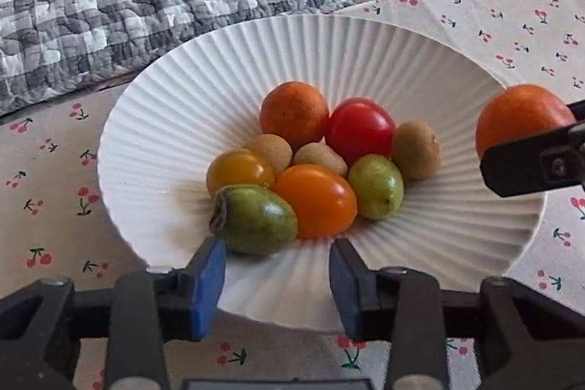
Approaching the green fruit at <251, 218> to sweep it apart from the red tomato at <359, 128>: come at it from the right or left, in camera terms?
right
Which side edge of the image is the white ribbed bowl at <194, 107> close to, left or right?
left
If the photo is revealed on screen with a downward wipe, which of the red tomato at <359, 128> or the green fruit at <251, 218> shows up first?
the red tomato
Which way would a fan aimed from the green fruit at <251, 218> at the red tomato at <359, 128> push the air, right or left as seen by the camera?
right
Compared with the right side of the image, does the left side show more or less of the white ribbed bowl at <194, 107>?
more
